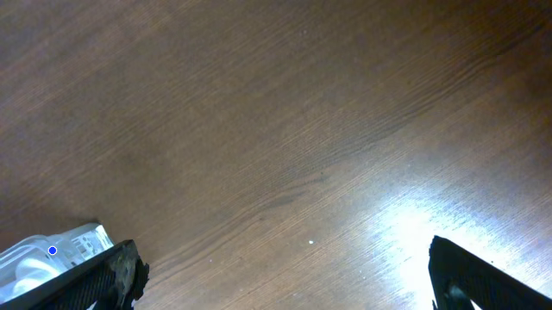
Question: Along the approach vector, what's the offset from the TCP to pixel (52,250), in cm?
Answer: 12.1 centimetres.

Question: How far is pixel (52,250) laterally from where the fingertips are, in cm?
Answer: Left 20.4 centimetres.

